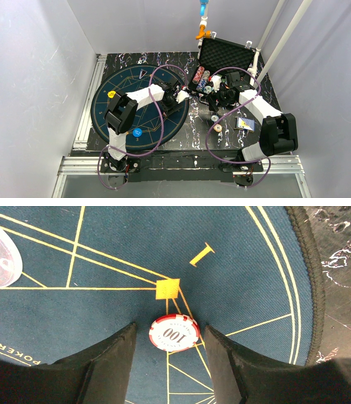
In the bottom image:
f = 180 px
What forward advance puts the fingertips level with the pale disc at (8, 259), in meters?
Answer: about 0.011m
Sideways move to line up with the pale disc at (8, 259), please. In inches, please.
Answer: left: 3.9in
